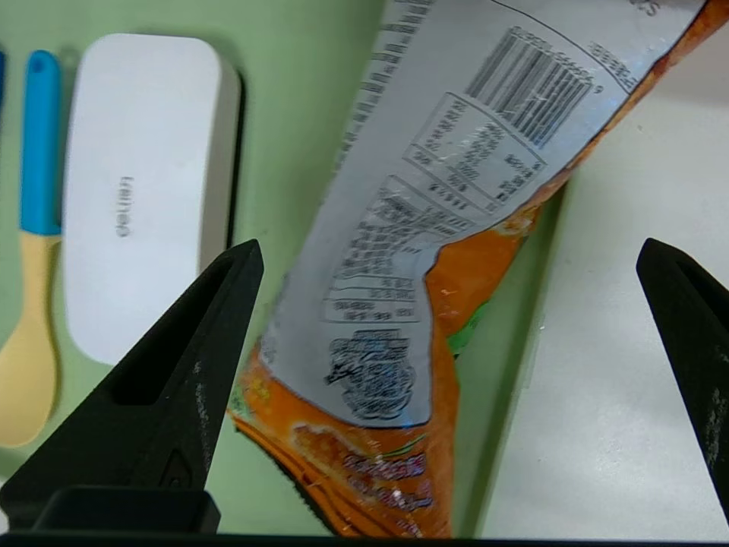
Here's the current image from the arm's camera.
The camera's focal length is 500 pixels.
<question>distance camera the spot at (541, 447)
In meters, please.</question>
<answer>0.187 m.</answer>
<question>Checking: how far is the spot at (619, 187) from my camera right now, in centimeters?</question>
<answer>17.5 cm.</answer>
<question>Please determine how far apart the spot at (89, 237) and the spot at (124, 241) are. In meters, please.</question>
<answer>0.016 m.</answer>
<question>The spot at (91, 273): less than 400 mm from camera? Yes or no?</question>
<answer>Yes.</answer>
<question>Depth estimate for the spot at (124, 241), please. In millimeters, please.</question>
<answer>195 mm.</answer>
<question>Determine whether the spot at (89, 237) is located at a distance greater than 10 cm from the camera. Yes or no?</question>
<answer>Yes.</answer>
